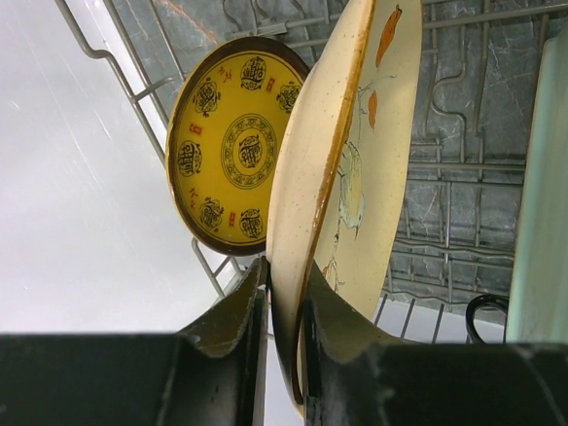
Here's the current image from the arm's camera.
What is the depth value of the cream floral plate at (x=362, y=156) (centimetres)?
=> About 19 cm.
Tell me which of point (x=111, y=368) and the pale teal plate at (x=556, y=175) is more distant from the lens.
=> the pale teal plate at (x=556, y=175)
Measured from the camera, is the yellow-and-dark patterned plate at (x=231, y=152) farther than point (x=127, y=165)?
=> No
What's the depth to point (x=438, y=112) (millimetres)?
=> The camera is 267 mm from point (x=438, y=112).
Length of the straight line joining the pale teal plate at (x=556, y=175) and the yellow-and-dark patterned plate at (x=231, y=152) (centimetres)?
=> Roughly 20 cm in a straight line.
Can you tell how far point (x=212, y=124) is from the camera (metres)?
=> I'd estimate 0.25 m.
